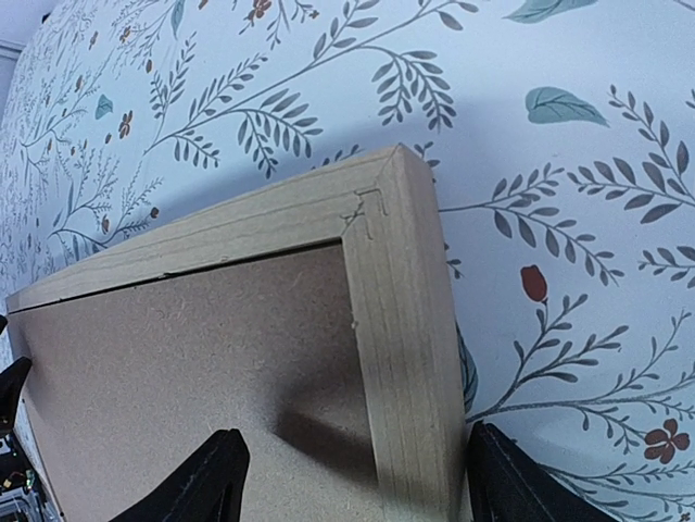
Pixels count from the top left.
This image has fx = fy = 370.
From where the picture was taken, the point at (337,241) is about 9.0 centimeters away.
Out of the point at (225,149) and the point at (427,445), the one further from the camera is the point at (225,149).
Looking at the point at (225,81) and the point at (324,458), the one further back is the point at (225,81).
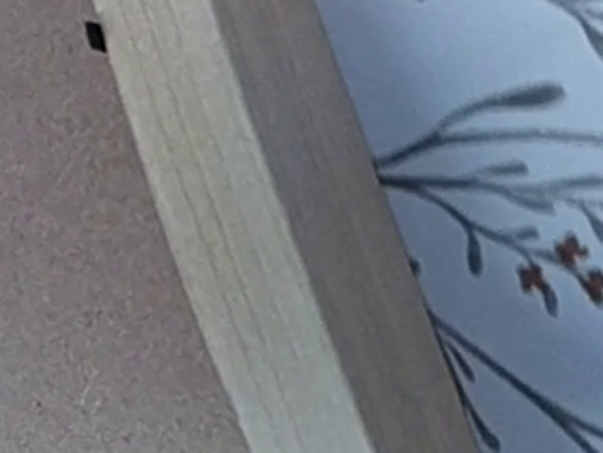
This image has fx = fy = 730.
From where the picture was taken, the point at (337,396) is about 8.0 centimeters away.
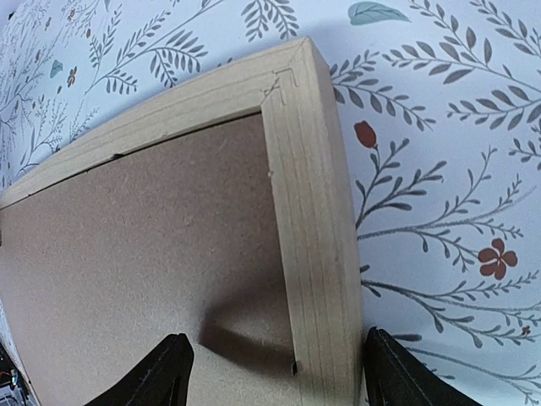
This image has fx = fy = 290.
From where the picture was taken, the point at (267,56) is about 8.4 centimeters away.
